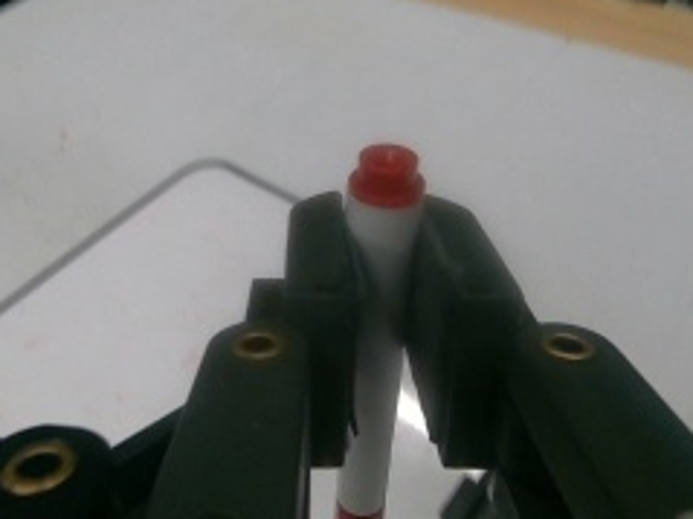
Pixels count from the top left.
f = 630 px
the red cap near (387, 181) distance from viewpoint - 0.090 meters
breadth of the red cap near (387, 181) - 0.010 meters
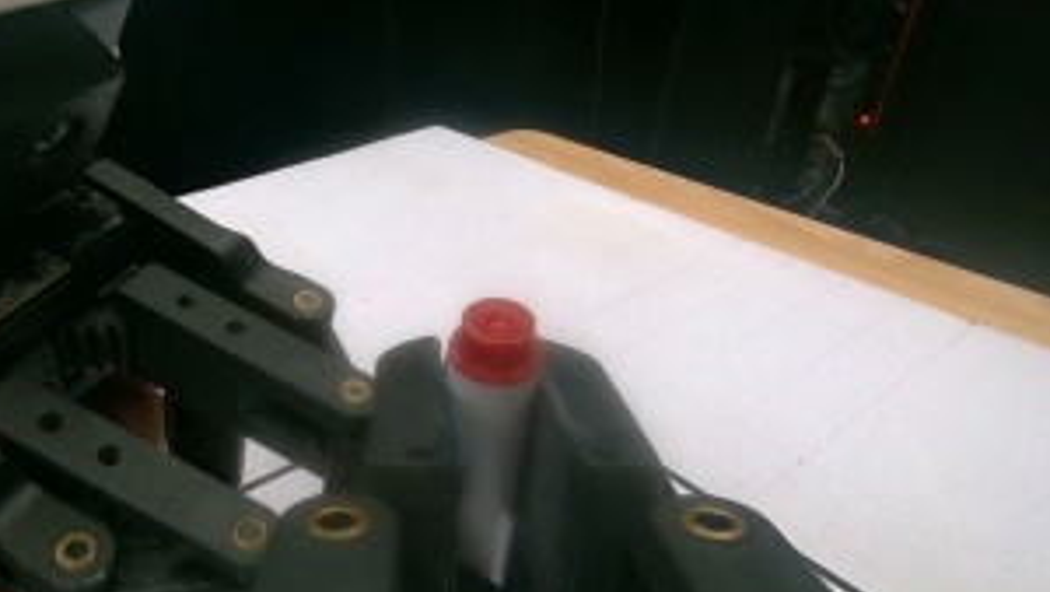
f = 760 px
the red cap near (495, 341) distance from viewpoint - 0.091 meters
